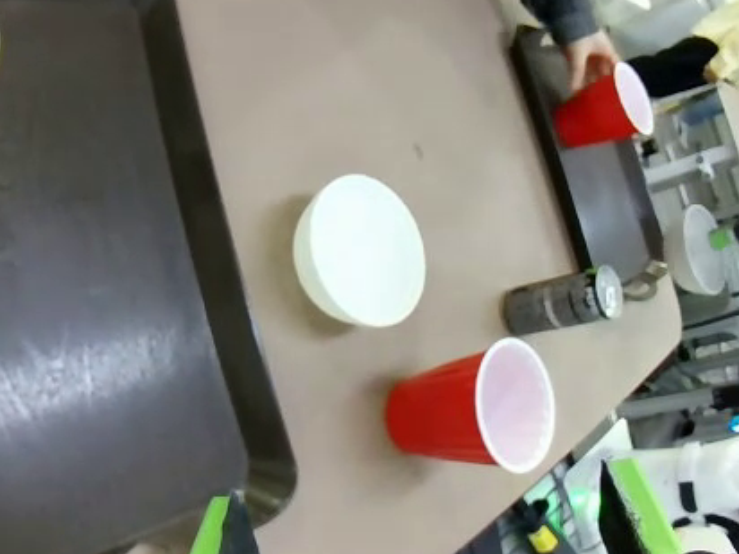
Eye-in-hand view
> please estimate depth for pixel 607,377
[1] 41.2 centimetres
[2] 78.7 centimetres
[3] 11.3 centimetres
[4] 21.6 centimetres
2
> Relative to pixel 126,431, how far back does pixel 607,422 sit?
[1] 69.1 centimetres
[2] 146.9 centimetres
1
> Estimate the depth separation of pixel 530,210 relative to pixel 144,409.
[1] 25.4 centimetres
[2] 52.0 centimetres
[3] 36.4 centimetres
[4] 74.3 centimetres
3
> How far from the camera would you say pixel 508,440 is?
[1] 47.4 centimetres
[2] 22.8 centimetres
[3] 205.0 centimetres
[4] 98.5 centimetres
1
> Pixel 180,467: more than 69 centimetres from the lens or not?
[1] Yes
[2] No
2
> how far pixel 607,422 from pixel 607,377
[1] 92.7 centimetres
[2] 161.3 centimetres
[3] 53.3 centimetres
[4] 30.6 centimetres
4
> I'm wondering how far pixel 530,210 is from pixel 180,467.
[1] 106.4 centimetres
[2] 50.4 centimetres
2
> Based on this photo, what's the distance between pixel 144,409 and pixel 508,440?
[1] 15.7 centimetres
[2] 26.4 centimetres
2
